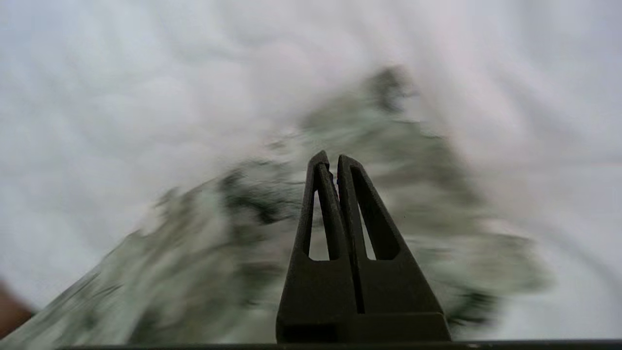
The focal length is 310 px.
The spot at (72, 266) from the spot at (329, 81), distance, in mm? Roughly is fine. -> 561 mm
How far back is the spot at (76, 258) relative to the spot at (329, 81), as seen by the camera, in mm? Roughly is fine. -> 289 mm
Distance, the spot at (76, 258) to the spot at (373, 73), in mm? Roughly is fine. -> 562 mm
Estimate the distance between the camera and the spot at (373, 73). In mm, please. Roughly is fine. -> 210 mm
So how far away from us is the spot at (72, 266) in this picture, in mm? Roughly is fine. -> 525 mm
